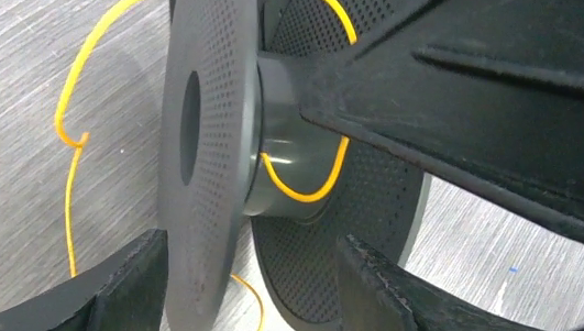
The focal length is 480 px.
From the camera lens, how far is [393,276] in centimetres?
10.3

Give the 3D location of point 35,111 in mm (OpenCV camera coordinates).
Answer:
(-165, -35, 295)

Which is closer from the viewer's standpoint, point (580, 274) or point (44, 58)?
point (44, 58)

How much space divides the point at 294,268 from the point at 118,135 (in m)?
0.161

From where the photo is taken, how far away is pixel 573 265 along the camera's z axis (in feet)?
1.427

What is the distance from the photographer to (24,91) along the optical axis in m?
0.296

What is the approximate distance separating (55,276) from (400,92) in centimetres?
24.5

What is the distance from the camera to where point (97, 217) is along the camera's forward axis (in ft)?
0.955

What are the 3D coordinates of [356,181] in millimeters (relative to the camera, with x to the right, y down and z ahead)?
(26, 7, 194)

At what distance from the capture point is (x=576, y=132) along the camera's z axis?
0.087m

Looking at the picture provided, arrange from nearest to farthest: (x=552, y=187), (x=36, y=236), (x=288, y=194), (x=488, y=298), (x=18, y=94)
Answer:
(x=552, y=187)
(x=288, y=194)
(x=36, y=236)
(x=18, y=94)
(x=488, y=298)

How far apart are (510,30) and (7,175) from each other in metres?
0.284

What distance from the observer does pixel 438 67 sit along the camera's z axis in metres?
0.106

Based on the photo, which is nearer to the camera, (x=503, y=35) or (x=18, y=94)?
(x=503, y=35)

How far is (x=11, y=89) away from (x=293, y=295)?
0.222m

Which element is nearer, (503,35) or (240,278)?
(503,35)

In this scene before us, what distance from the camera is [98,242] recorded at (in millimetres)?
287

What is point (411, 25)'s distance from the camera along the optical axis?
0.111m

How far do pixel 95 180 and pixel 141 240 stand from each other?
191 mm

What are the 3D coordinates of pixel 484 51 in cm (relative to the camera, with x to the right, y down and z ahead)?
(3.9, -2.3, 10.0)

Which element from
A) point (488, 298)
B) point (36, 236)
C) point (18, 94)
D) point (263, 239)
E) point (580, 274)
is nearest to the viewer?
point (263, 239)

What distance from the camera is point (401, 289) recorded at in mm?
95
